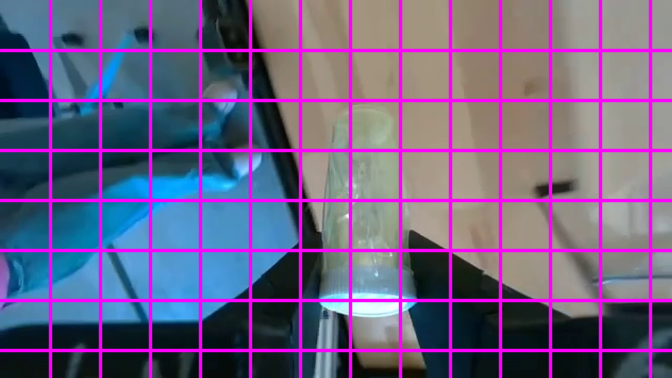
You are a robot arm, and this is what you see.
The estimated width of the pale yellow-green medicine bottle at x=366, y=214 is 2.5 cm.
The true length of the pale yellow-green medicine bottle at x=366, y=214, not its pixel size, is 6.8 cm.
